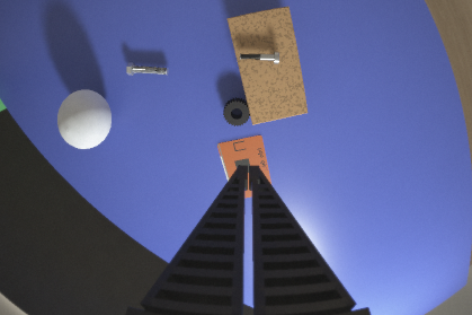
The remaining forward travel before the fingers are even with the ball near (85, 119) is 50 mm.
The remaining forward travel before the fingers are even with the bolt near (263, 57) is 68 mm.
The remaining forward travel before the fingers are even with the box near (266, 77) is 76 mm.
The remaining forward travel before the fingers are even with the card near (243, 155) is 109 mm.
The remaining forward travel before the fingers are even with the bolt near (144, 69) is 102 mm.
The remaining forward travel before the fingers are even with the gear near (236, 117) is 101 mm.
